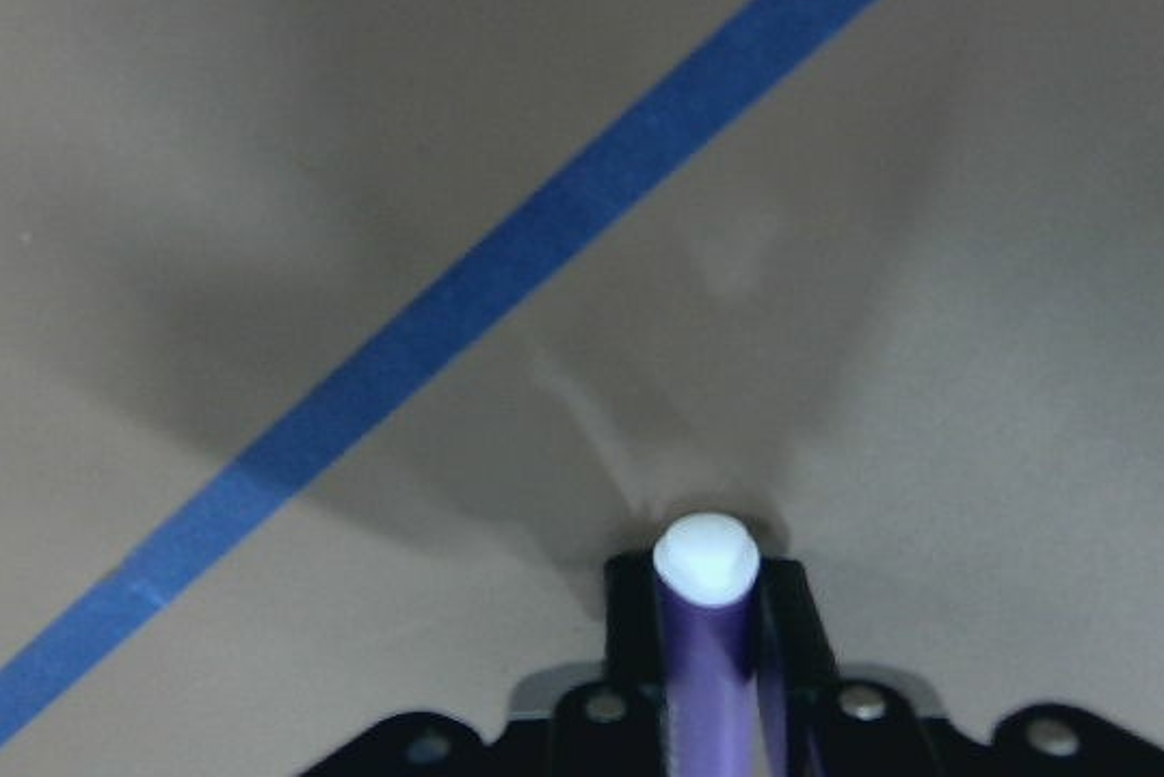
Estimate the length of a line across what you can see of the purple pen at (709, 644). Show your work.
Actual size ≈ 1.1 cm
Edge pixels: (665, 644), (751, 644)
Apparent size = 751 − 665 = 86 px
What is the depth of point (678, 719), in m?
0.11
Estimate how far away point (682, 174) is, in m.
0.12
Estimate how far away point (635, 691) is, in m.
0.12
